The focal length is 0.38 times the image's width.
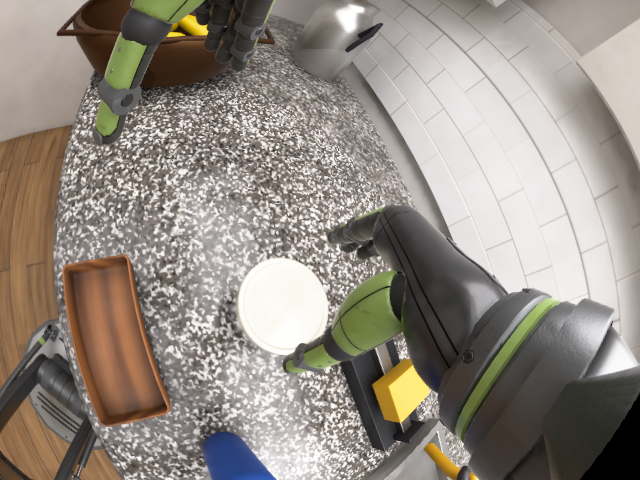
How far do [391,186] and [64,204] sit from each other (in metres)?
0.68

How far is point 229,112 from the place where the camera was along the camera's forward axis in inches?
15.94

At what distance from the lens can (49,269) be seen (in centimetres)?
62.6

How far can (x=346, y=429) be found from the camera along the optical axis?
11.87 inches

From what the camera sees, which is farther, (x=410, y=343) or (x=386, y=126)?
(x=386, y=126)

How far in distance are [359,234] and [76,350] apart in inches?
11.94

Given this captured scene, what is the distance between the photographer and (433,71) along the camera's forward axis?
59.4 cm

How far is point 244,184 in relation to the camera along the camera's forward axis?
0.37 meters

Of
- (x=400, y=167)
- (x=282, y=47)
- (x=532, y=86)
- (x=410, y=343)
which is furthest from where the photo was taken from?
(x=400, y=167)

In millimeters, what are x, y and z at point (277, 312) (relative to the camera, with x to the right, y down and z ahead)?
(-43, 74, 238)

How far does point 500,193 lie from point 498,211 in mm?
50

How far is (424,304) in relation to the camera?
0.248 ft

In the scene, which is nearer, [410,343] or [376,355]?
[410,343]

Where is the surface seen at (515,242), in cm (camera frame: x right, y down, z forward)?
(53.2, 0.7, 51.2)

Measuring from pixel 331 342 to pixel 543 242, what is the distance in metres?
0.67

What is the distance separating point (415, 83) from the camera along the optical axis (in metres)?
0.66

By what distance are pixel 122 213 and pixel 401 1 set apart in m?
1.10

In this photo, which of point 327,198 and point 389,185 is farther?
point 389,185

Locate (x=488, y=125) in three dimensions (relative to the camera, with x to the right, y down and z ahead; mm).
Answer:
(471, -320, 513)

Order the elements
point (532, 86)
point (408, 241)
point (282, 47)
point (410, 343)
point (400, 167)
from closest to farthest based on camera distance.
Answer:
point (410, 343)
point (408, 241)
point (532, 86)
point (282, 47)
point (400, 167)

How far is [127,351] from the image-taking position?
195mm

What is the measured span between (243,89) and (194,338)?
0.49 m

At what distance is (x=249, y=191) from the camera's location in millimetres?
370
